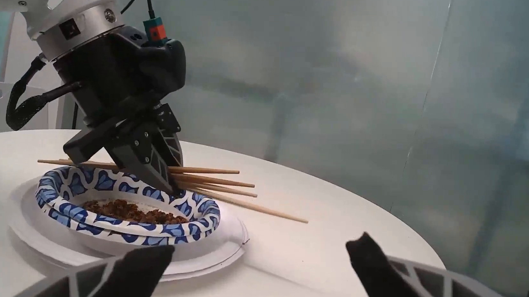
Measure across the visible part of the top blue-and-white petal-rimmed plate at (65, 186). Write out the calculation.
Physical size ≈ 16.1 cm
Edge pixels: (38, 186), (214, 229)
Apparent size = √((214 - 38)² + (229 - 186)²) = 181 px
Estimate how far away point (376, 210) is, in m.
0.720
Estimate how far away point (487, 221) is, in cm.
88.9
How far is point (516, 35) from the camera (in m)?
0.796
